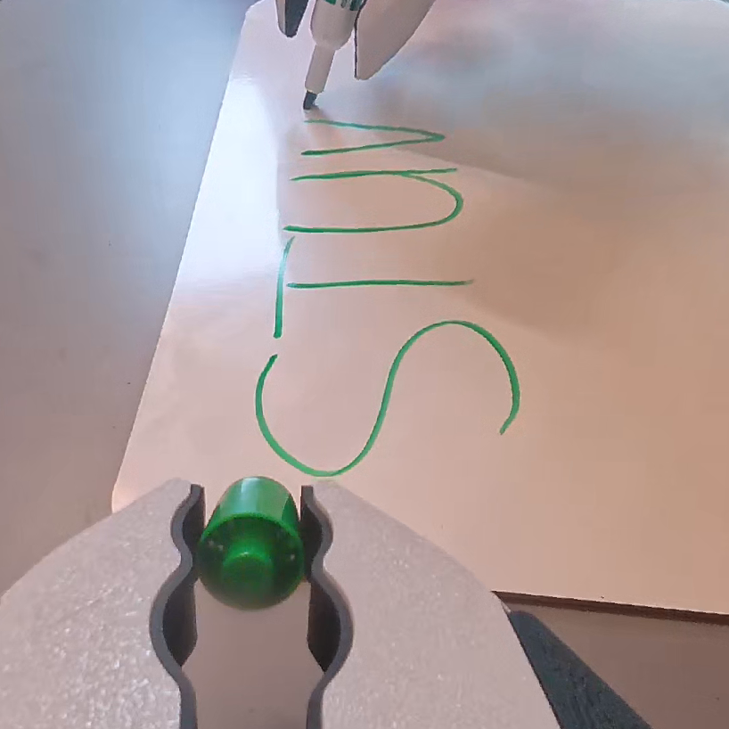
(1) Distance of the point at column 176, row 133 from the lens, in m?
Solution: approximately 0.331 metres
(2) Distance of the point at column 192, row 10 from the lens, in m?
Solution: approximately 0.404 metres
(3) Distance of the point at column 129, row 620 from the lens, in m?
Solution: approximately 0.084 metres
